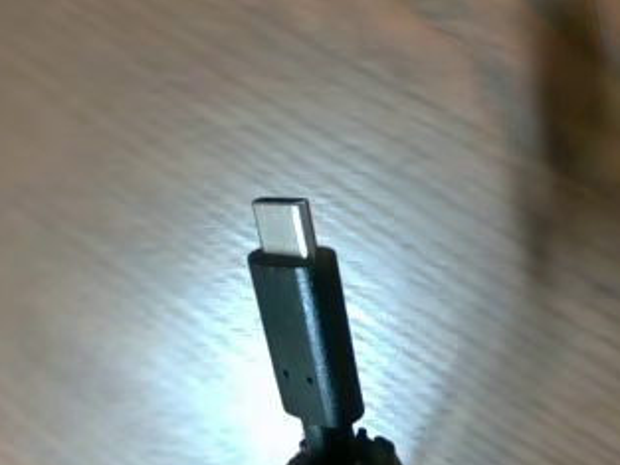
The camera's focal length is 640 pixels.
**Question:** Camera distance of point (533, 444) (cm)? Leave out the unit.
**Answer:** 14.9

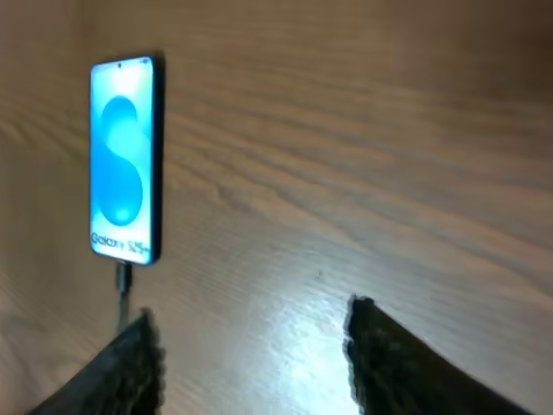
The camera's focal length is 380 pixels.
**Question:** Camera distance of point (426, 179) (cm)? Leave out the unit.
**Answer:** 20.0

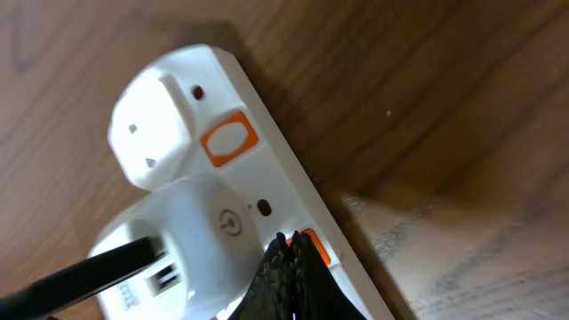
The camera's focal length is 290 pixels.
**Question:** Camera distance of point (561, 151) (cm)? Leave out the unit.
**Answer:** 9.0

